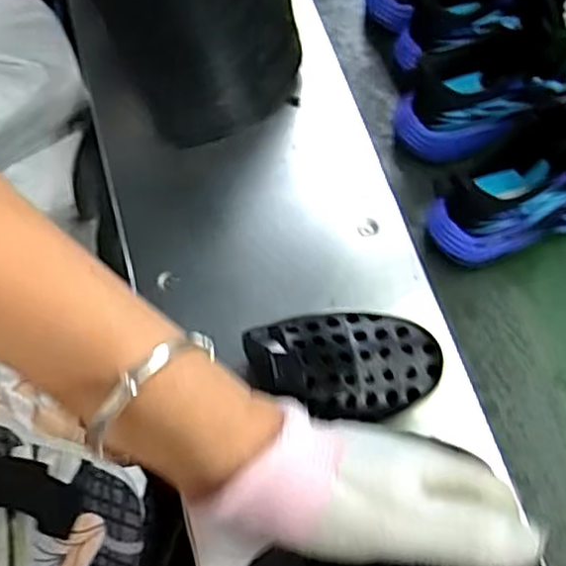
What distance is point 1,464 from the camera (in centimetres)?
34.7

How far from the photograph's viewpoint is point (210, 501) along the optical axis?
0.799 feet

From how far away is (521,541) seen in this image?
241 millimetres

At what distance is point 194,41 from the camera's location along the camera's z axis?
0.536 metres

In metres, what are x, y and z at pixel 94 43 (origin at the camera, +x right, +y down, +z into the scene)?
(-0.198, -0.252, 0.732)

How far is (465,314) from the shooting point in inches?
22.56

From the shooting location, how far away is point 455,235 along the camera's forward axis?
1.826 ft

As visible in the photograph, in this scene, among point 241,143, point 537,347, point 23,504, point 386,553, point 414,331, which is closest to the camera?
point 386,553

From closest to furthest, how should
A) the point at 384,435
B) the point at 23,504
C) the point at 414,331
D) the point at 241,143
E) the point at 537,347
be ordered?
the point at 384,435
the point at 23,504
the point at 414,331
the point at 537,347
the point at 241,143

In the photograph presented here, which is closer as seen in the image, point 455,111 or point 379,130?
point 455,111

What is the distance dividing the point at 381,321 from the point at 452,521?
0.719ft

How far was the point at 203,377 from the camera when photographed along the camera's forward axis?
25.3 cm

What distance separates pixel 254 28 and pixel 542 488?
0.428 meters

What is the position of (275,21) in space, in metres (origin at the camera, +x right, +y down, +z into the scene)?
(-0.006, -0.218, 0.573)

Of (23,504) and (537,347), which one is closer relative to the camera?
(23,504)

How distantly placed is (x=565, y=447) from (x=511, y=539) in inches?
12.12

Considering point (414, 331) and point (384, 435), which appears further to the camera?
point (414, 331)

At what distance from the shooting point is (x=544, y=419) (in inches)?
20.53

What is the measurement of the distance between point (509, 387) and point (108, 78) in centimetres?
52.5

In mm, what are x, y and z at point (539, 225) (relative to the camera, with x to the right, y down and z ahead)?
(214, -48, 557)

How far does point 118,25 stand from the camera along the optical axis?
1.683 ft

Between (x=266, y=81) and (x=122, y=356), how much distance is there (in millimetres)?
427

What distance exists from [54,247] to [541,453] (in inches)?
15.86
